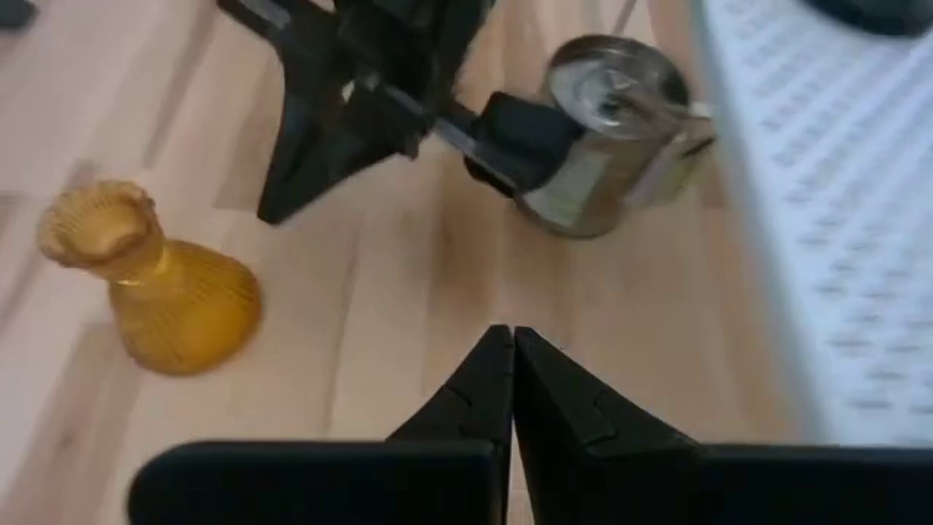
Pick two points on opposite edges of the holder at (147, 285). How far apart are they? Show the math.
Real size ≈ 9.8 cm
Edge pixels: (50, 209), (239, 349)
Apparent size = √((239 − 50)² + (349 − 209)²) = 235 px
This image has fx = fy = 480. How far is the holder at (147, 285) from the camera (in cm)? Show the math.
Distance from the camera = focal length × real size / apparent size = 480 × 9.8 / 235 = 20.0 cm
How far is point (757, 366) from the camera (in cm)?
27.0
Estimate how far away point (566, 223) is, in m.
0.29
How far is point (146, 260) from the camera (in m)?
0.19
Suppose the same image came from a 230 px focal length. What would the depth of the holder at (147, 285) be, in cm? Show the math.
Distance from the camera = focal length × real size / apparent size = 230 × 9.8 / 235 = 9.6 cm
